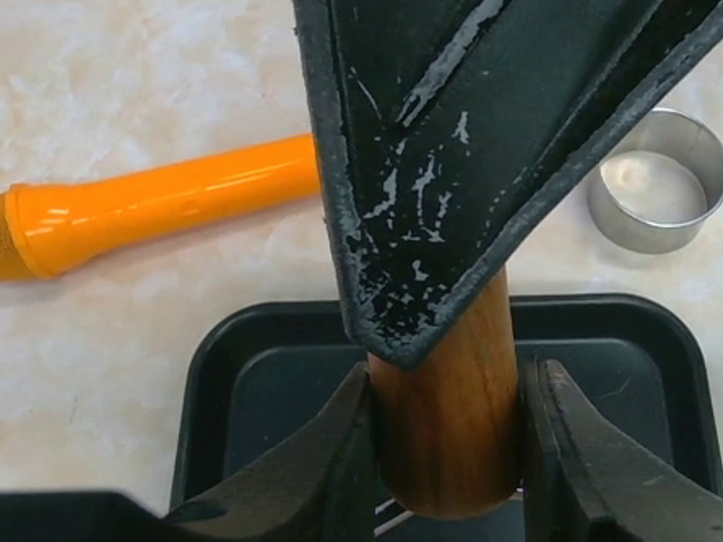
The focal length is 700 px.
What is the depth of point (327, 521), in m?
0.08
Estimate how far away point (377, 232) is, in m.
0.10
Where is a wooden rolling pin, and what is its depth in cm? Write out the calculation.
Pixel: (449, 425)
Edge pixels: (377, 404), (516, 391)
Size in the image = √((516 − 377)² + (404 − 391)²) = 140 px
Real size ≈ 2.5 cm
Depth = focal length × real size / size in the image = 700 × 2.5 / 140 = 12.5 cm
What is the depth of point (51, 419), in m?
0.34
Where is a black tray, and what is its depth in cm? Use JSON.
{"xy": [277, 356], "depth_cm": 35.4}
